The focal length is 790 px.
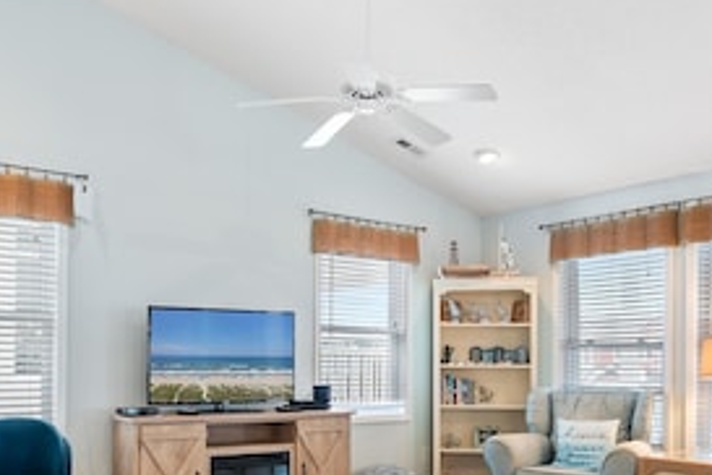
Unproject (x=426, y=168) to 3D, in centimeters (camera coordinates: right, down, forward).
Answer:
(53, -50, 629)

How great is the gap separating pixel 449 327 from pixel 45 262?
3.09 m

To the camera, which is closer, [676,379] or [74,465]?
[74,465]

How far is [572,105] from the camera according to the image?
4931 mm

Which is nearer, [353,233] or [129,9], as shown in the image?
[129,9]

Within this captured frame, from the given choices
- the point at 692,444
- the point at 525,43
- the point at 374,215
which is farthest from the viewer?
the point at 374,215

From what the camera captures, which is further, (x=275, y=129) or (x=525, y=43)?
(x=275, y=129)

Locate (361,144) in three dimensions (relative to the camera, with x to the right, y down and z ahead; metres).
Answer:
(0.02, -0.67, 6.19)

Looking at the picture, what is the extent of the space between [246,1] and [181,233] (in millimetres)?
1494

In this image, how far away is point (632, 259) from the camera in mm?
5831

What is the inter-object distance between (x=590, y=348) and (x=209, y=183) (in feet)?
10.0

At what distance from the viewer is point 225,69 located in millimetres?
5513

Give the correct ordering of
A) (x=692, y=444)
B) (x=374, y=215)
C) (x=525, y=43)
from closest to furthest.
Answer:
(x=525, y=43)
(x=692, y=444)
(x=374, y=215)

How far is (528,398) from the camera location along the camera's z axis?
582 centimetres

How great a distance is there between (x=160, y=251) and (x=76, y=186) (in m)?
0.65

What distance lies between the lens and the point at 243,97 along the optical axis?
5.65 meters

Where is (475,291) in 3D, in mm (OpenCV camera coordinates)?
(944, 453, 6342)

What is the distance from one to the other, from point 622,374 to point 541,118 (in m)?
1.97

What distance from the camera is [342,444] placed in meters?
5.31

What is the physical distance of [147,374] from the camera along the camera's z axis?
4781 millimetres

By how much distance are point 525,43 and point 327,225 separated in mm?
2071

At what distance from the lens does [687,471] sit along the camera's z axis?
4.49 meters

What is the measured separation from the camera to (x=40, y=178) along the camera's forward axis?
464cm
